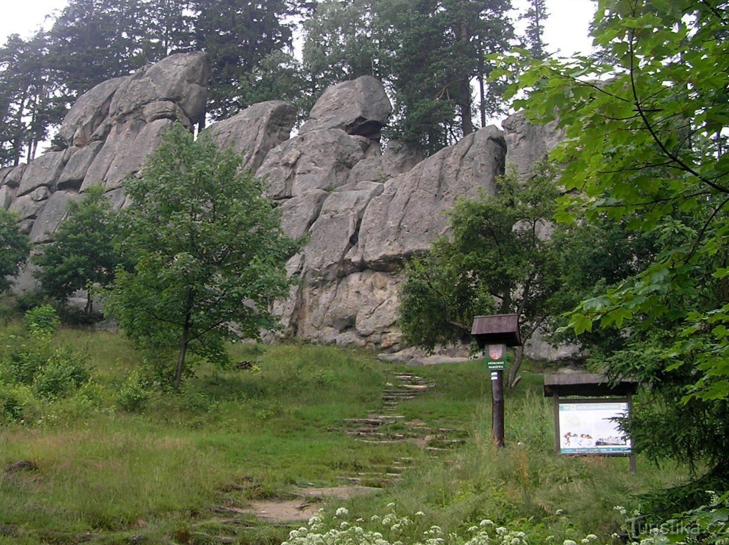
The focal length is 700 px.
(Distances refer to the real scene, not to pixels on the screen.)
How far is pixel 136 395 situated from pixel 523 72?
15634 mm

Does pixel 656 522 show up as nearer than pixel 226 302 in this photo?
Yes

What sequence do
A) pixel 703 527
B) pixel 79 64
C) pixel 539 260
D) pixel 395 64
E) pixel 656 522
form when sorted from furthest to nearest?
pixel 79 64 > pixel 395 64 > pixel 539 260 > pixel 656 522 > pixel 703 527

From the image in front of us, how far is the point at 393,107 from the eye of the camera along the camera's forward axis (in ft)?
137

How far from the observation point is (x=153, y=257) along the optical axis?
19.7 m

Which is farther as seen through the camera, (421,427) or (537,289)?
(537,289)

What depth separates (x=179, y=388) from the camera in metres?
19.0

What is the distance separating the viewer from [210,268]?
1962 centimetres

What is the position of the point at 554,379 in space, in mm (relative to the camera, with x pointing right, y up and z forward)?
(2596, -1459, 10005)

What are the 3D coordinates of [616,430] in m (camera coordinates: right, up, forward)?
(3.24, -2.03, 9.53)

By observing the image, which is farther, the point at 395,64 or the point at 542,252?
the point at 395,64

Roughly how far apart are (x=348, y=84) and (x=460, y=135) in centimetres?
706

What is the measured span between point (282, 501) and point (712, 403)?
6436 mm

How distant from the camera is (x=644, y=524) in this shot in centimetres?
639

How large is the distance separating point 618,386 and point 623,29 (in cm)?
700

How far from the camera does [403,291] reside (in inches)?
925

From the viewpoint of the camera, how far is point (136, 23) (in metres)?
50.4

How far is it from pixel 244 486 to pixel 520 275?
42.1 ft

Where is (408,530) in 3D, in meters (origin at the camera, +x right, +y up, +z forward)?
(0.46, -2.82, 7.94)

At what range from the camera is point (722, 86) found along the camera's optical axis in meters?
3.26

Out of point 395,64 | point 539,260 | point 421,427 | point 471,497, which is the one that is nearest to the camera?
point 471,497

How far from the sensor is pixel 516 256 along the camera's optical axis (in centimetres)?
2230

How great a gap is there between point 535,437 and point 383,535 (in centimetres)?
465
